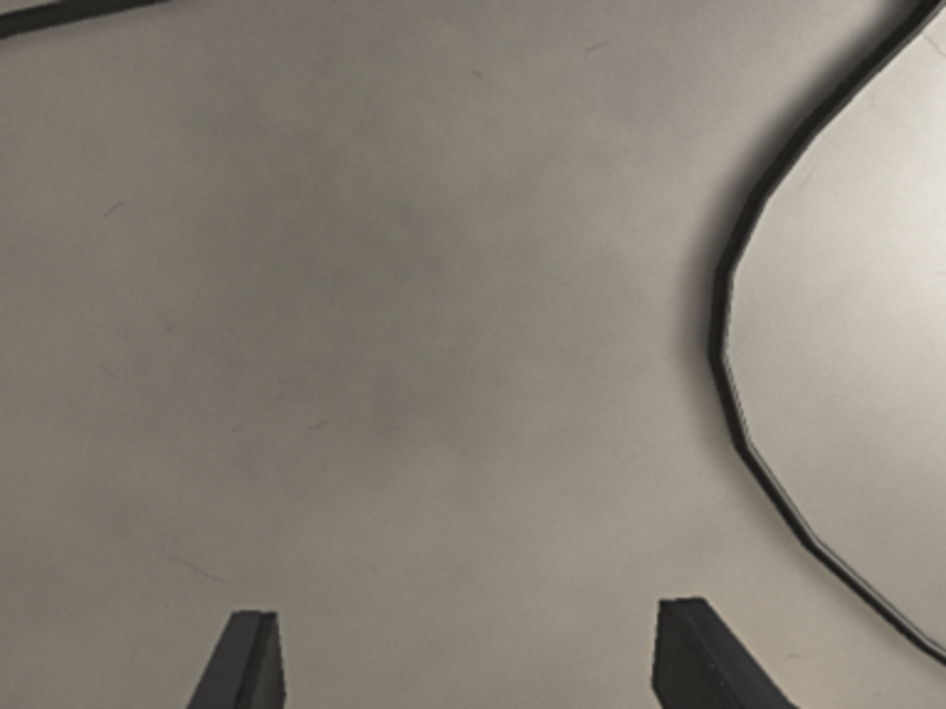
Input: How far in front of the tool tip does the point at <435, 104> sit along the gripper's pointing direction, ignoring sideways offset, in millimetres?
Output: 59 millimetres.
